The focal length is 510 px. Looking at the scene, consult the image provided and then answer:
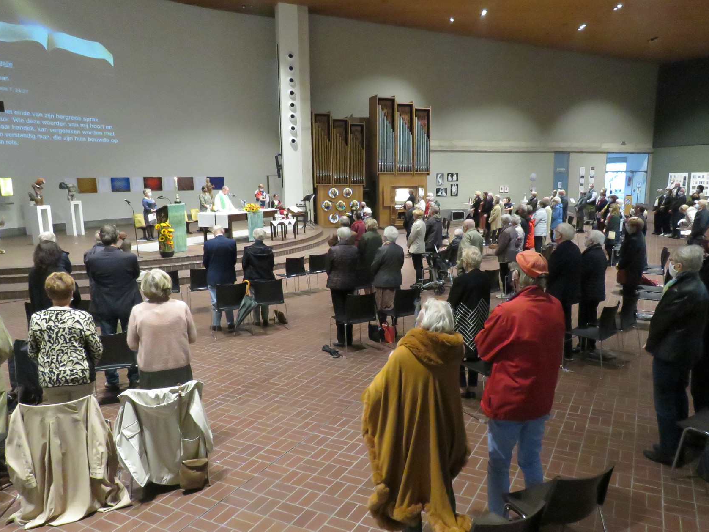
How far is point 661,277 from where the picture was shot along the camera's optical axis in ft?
32.2

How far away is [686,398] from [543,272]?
5.91 feet

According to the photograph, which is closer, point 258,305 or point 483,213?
point 258,305

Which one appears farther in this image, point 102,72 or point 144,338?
point 102,72

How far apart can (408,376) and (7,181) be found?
14103 mm

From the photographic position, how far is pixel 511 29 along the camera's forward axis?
17830 millimetres

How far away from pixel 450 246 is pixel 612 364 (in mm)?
3780

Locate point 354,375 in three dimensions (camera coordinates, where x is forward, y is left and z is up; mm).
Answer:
(5282, -5, -1137)

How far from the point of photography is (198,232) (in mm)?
14498

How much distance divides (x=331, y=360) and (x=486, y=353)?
3.24m

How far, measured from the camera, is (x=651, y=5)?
48.3 feet

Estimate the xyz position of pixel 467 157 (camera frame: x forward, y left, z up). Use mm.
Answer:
(19929, -4488, 4281)

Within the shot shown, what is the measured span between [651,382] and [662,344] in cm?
202

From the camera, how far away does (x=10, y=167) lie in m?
13.3

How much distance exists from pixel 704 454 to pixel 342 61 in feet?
54.7

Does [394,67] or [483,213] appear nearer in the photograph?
[483,213]

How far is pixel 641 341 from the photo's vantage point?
6.17 meters

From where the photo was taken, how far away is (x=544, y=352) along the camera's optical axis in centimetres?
260

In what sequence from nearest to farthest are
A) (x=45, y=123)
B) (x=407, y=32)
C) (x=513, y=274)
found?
(x=513, y=274) < (x=45, y=123) < (x=407, y=32)

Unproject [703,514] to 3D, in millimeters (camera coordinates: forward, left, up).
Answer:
(2953, -2093, -1487)

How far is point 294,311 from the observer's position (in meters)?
7.79

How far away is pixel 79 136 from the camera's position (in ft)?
46.8

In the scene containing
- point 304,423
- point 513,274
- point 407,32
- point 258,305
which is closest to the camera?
point 513,274
